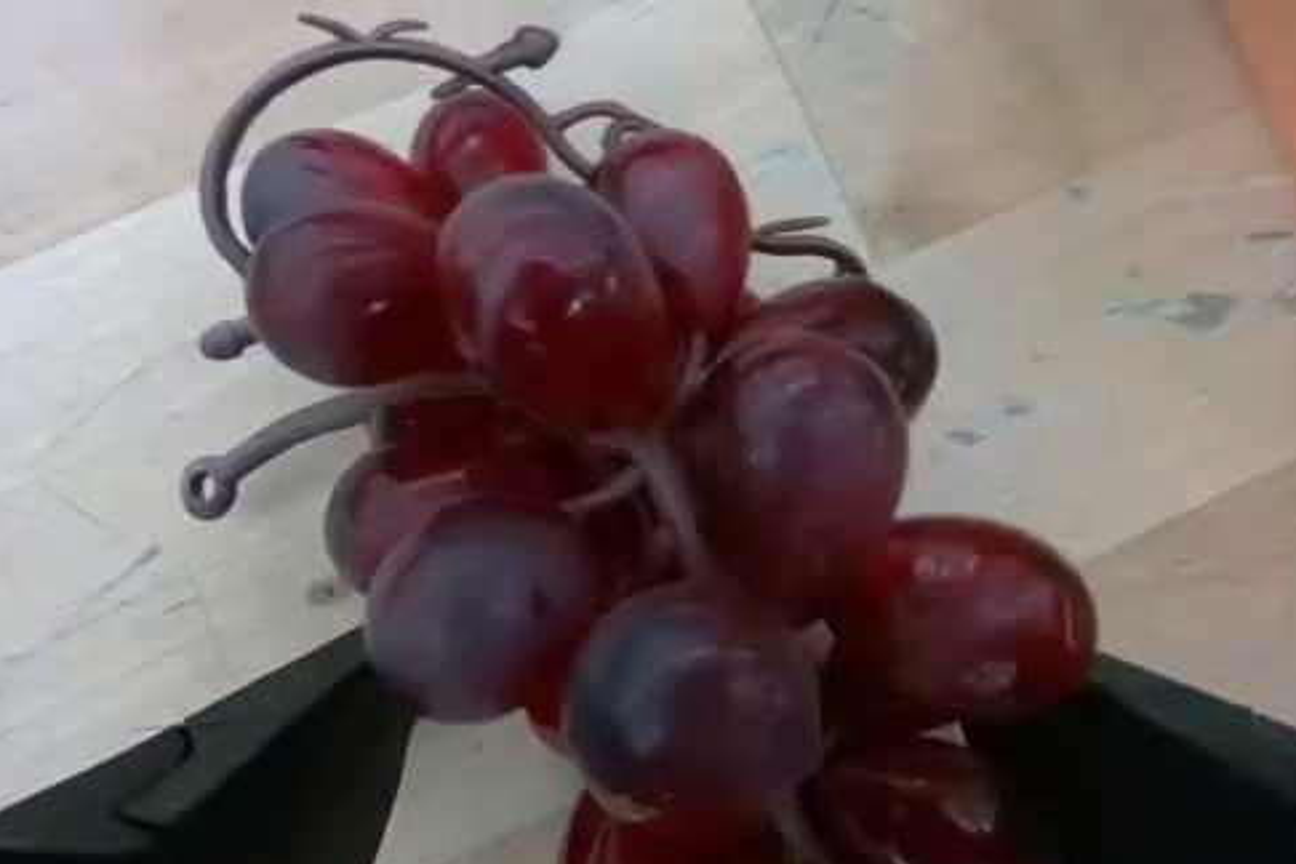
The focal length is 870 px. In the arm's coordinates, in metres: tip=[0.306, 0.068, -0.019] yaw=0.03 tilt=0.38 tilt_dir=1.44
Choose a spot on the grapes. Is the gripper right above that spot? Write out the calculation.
Grapes: at (657, 572)
Where the gripper would land: (676, 640)
Gap right in the picture ≈ -0.007 m
Gap up in the picture ≈ 0.011 m
Picture right, in the arm's axes = (cos(yaw), sin(yaw)) = (cos(0.03), sin(0.03)) = (1.000, 0.030)
Picture up, in the arm's axes = (-sin(yaw), cos(yaw)) = (-0.030, 1.000)
Move = gap right * picture right + gap up * picture up = -0.007 * (1.000, 0.030) + 0.011 * (-0.030, 1.000) = (-0.007, 0.011) m
Target = tip + move = (0.306, 0.068) + (-0.007, 0.011) = (0.299, 0.079) m
Distance to move = sqrt((-0.007)^2 + 0.011^2) = 0.013 m
Lined up (within 0.02 m)? 0.013 < 0.02, so yes
